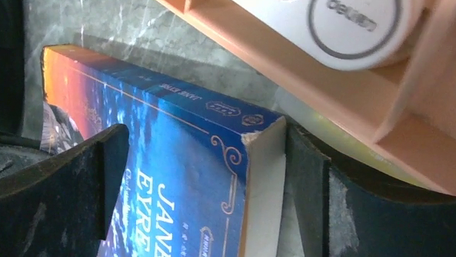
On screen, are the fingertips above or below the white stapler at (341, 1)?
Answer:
Below
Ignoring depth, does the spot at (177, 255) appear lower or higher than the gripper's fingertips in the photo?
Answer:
Lower
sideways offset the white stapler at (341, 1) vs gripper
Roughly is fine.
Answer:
Right 35 millimetres
